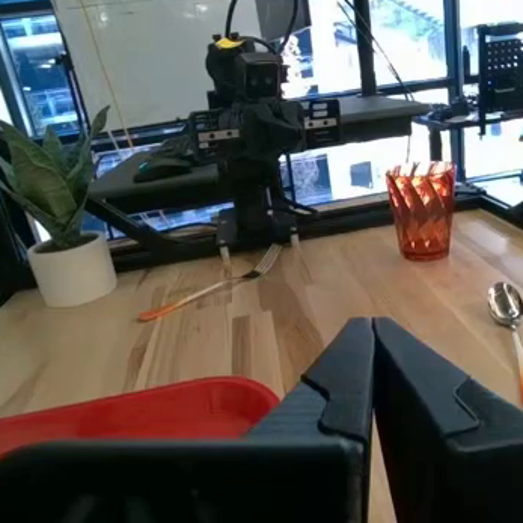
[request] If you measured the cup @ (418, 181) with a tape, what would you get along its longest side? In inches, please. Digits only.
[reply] 5.1
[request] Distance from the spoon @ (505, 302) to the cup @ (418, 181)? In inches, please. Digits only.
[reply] 7.9
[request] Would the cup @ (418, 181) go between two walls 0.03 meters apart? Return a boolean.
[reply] False
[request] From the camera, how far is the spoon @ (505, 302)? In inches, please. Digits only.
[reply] 18.9
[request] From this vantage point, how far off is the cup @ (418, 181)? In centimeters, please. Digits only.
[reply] 61.1
